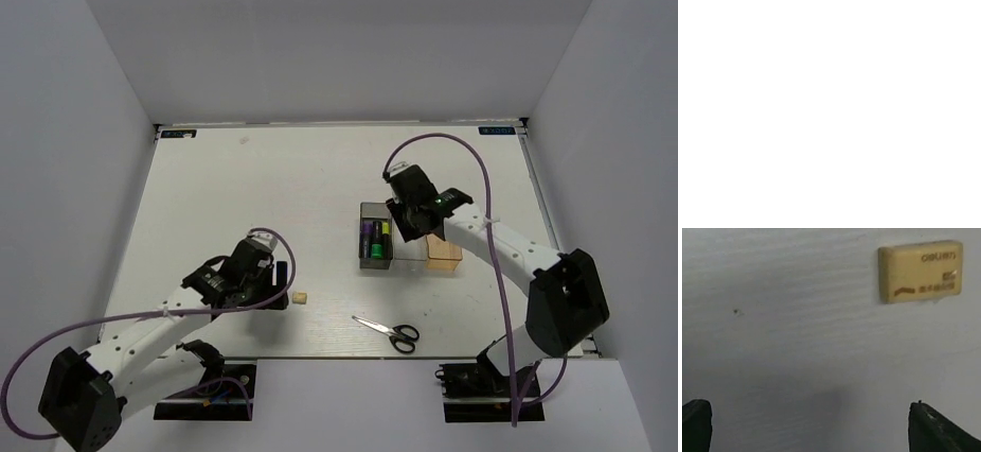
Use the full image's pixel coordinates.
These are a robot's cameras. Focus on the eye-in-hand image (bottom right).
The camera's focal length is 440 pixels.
### The beige eraser at 920,272 — how wide is it in reality?
23 mm

### What is the true length of the beige eraser at 920,272, not its size in pixels?
34 mm

